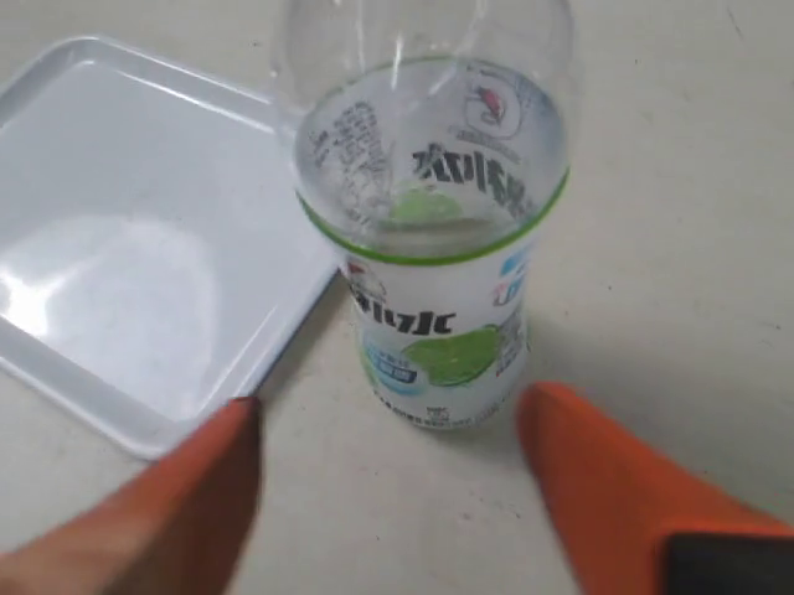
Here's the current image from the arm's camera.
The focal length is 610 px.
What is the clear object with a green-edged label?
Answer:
It is a clear plastic drink bottle.
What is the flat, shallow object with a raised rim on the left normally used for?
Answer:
It is a tray, normally used for holding or carrying things.
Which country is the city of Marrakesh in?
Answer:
Marrakesh is in Morocco.
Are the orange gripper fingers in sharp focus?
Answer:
No, the orange gripper fingers look blurry.
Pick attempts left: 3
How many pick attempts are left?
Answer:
3 pick attempts
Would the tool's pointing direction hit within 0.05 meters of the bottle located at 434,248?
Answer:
Yep
